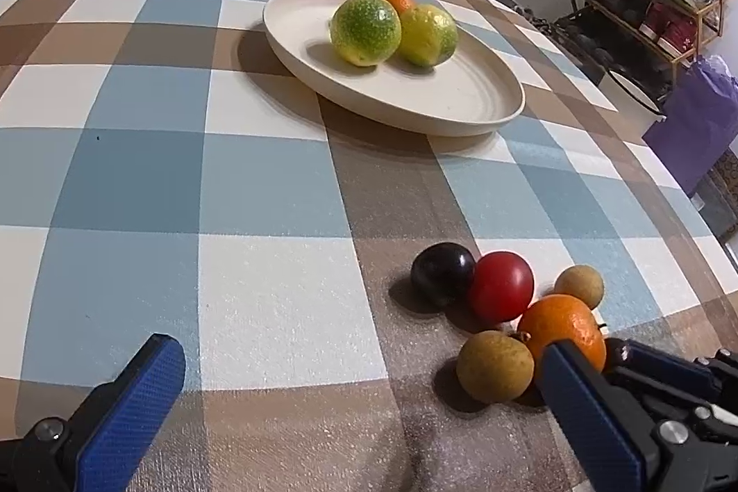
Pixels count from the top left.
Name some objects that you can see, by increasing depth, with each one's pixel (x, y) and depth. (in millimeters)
1. brown round fruit: [493, 366], 136 mm
2. orange fruit: [553, 317], 146 mm
3. black round fruit: [443, 273], 160 mm
4. red round fruit: [502, 288], 161 mm
5. brown round fruit: [583, 282], 181 mm
6. green citrus fruit: [430, 35], 284 mm
7. red shoe: [678, 39], 1109 mm

